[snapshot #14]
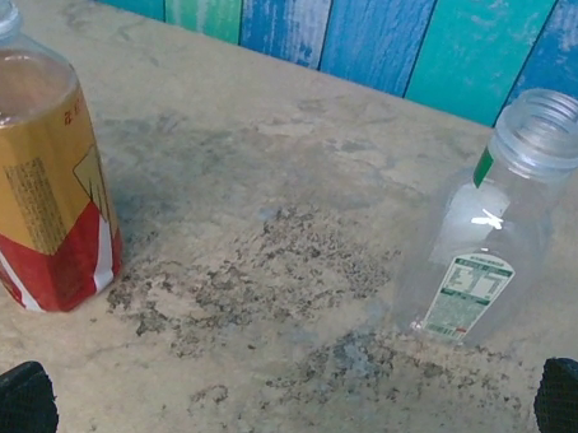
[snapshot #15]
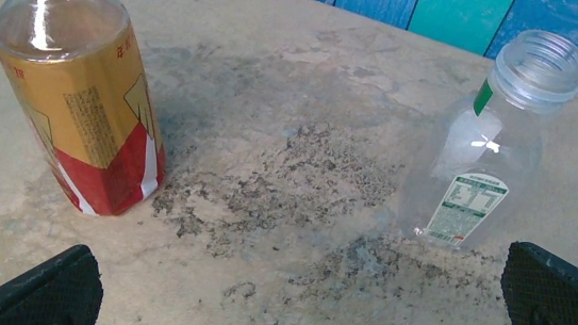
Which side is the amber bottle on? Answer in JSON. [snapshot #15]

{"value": "left"}

